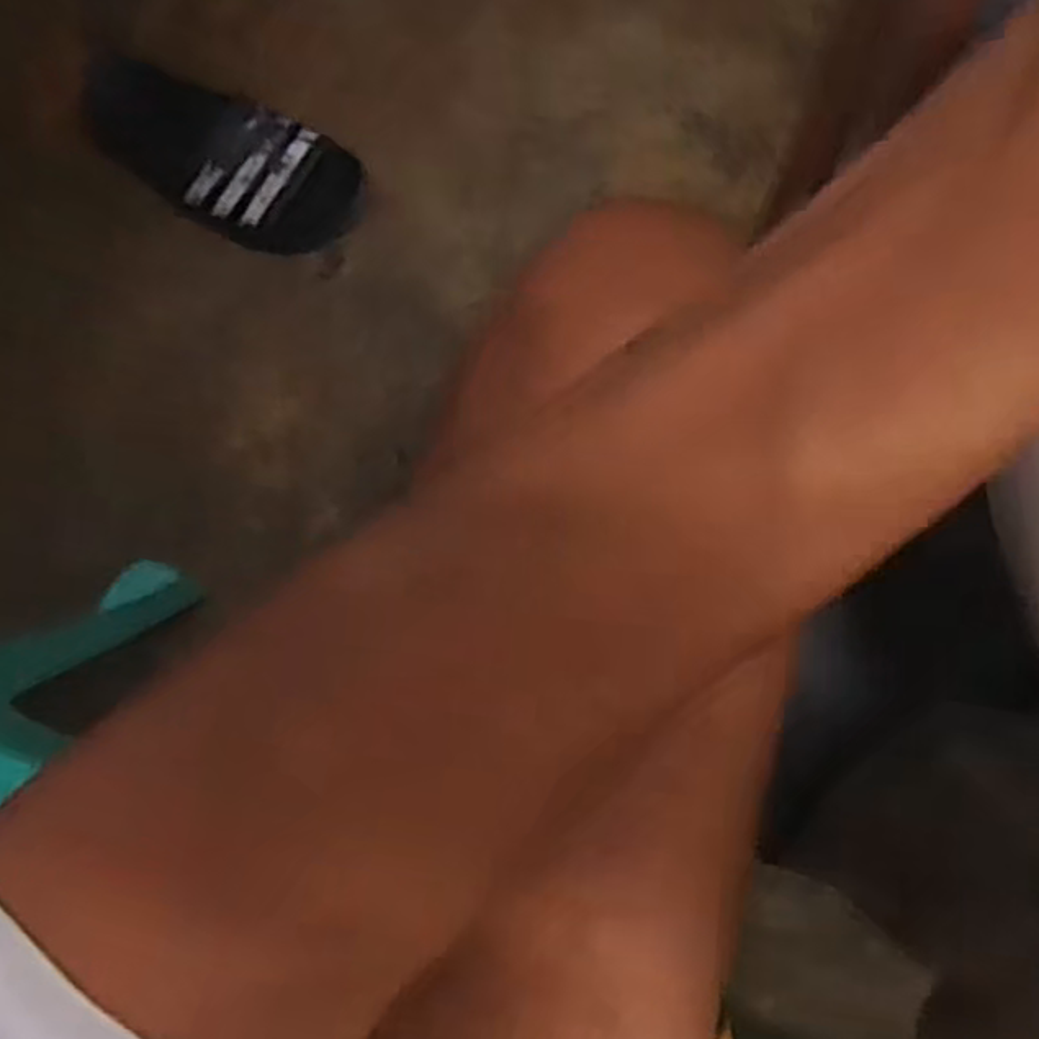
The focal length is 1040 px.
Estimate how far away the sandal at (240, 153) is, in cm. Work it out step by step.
Opposite edges: (82, 89), (359, 218)
Actual span ≈ 25.3 cm
Span in pixels = √((359 - 82)² + (218 - 89)²) = 306 px
Depth = focal length × actual span / span in pixels = 1040 × 25.3 / 306 = 86.0 cm
